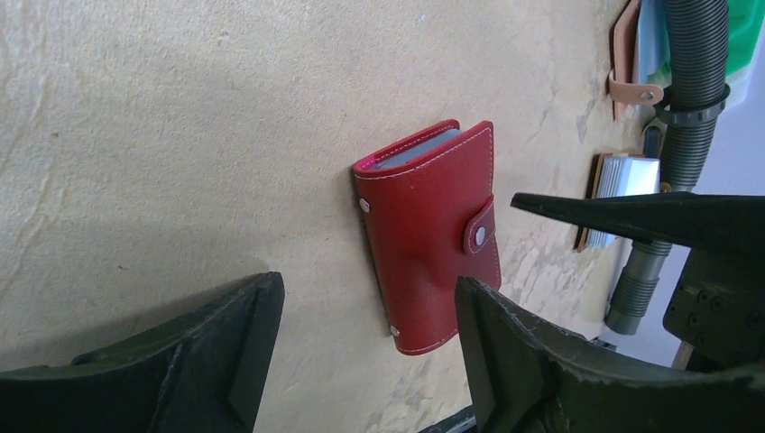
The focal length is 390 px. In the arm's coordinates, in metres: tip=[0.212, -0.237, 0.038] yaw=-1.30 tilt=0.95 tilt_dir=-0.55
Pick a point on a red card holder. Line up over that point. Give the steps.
Red card holder: at (426, 202)
Going straight down, the gripper lands at: (320, 262)
Error right in the picture ≈ 0.035 m
Error up in the picture ≈ 0.026 m
Picture right, in the arm's axes = (cos(yaw), sin(yaw)) = (cos(-1.30), sin(-1.30)) = (0.267, -0.964)
Picture up, in the arm's axes = (-sin(yaw), cos(yaw)) = (0.964, 0.267)
Move = error right × picture right + error up × picture up = 0.035 × (0.267, -0.964) + 0.026 × (0.964, 0.267) = (0.034, -0.027) m
Target = tip + move = (0.212, -0.237) + (0.034, -0.027) = (0.246, -0.264) m
Distance to move = √(0.034² + (-0.027)²) = 0.043 m
Lined up to begin with (within 0.02 m)? 0.043 ≥ 0.02, so no
